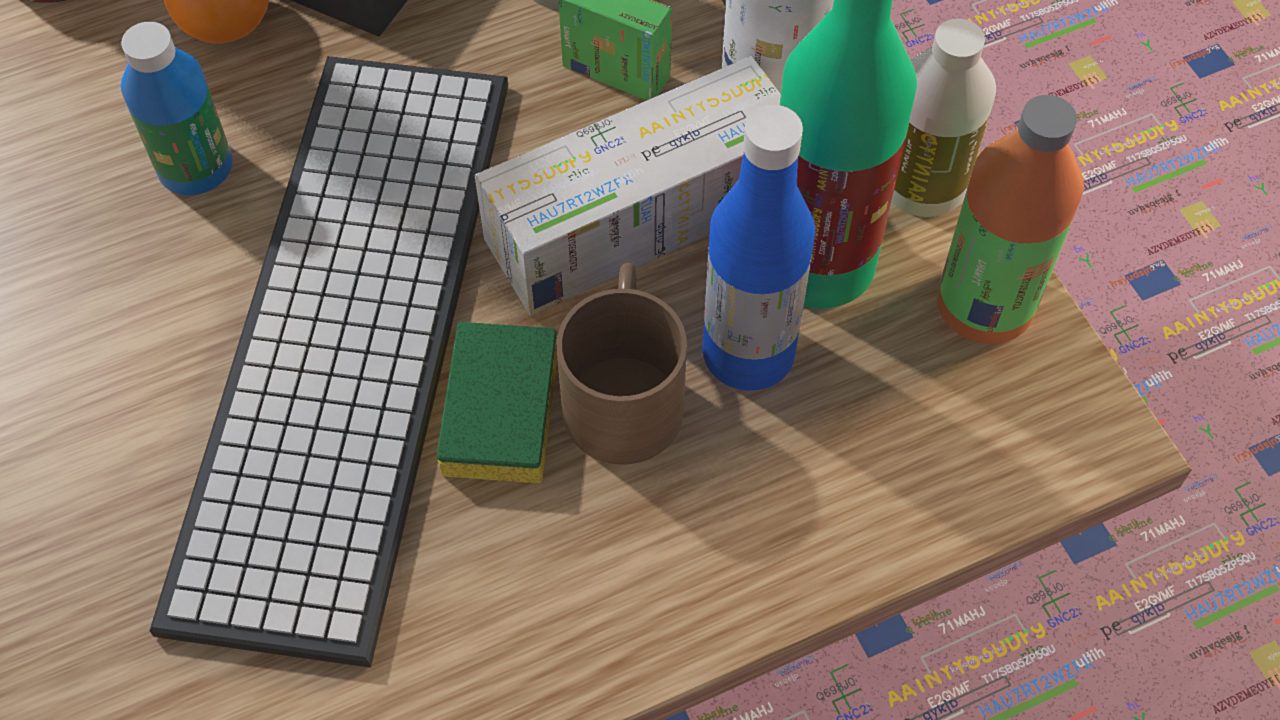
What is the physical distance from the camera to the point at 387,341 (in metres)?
1.045

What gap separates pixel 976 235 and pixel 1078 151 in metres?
1.199

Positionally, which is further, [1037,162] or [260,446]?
[260,446]

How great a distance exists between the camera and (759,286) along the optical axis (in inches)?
36.99

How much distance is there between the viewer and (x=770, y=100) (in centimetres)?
106.8

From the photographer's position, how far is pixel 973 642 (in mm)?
1779

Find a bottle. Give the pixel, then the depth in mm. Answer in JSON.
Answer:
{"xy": [945, 121], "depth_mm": 1024}

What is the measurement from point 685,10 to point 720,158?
205 millimetres

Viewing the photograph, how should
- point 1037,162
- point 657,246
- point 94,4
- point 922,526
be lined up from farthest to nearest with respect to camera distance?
point 94,4 → point 657,246 → point 922,526 → point 1037,162

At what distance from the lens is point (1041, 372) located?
3.453 feet

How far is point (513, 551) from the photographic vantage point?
99.1cm

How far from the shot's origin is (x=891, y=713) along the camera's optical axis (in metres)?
1.740

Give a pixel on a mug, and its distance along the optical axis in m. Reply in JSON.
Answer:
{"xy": [622, 362], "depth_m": 1.052}

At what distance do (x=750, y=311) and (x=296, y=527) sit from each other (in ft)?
0.980

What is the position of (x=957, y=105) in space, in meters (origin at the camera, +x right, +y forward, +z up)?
(0.196, 1.019, 0.157)

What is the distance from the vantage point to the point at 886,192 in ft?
3.236

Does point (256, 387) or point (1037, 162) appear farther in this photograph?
point (256, 387)

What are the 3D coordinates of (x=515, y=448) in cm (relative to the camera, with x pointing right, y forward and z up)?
(-7.5, 99.5, -5.3)
